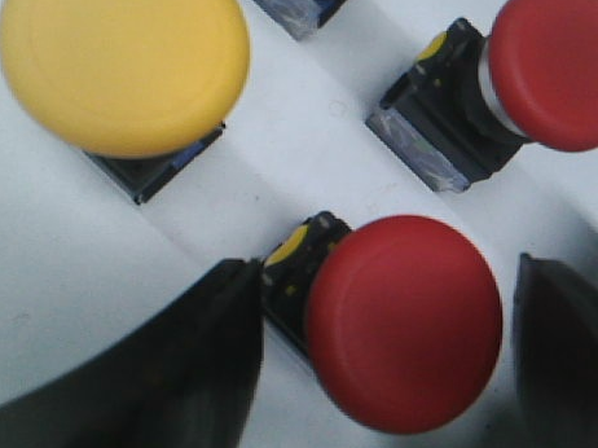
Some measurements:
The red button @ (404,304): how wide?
37 mm

